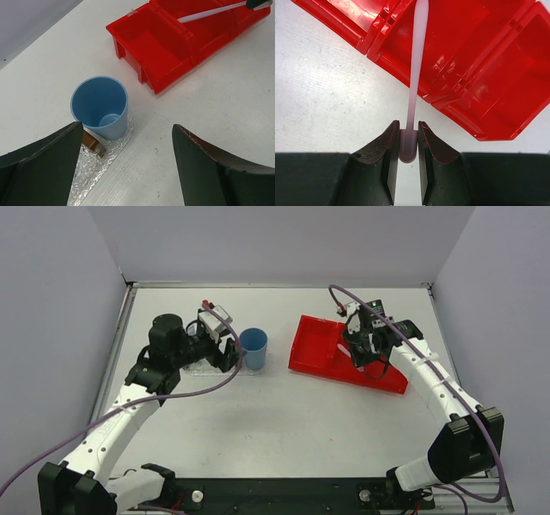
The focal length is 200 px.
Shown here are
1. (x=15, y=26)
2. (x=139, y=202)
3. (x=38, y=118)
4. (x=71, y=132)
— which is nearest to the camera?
(x=71, y=132)

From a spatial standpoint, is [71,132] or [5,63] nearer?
[71,132]

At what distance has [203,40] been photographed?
1.611 ft

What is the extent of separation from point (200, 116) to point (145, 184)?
0.589ft

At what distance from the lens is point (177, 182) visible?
14.15 inches

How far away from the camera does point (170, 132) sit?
40.1 centimetres

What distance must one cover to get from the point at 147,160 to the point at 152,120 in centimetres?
8.3

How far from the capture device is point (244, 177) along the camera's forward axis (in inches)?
2.16

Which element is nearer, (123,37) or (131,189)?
(131,189)

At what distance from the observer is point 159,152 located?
15.13 inches

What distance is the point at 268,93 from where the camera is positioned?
426 millimetres

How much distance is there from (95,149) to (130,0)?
0.453 metres

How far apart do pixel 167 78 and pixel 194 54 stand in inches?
3.10

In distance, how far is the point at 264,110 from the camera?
1.346 ft

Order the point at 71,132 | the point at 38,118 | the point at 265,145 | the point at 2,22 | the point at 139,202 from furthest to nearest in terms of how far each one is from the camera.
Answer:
the point at 2,22 → the point at 38,118 → the point at 265,145 → the point at 139,202 → the point at 71,132

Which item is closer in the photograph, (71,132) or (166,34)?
(71,132)

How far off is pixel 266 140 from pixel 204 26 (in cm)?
30.9

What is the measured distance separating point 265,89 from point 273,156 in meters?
0.146

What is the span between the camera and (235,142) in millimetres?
385

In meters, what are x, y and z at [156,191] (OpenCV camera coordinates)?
(0.034, 0.164, 0.354)

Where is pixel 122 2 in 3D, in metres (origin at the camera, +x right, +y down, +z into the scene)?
(-0.044, -0.292, 0.566)

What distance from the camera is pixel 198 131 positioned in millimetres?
398

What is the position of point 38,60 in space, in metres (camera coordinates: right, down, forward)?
(-0.255, -0.111, 0.492)
